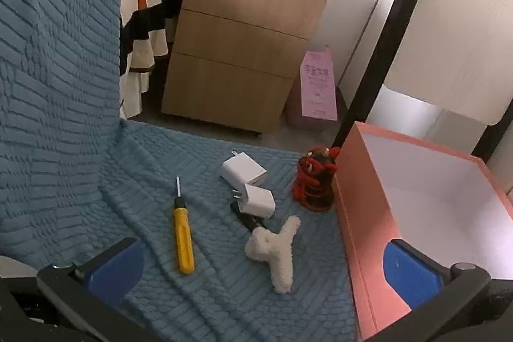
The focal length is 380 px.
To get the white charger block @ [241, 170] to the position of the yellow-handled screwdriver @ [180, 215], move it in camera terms 7.6 centimeters left, 5.7 centimeters down and 7.9 centimeters back.
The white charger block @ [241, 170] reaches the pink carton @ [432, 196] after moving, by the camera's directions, 37.3 centimeters right, 6.3 centimeters down and 14.1 centimeters forward.
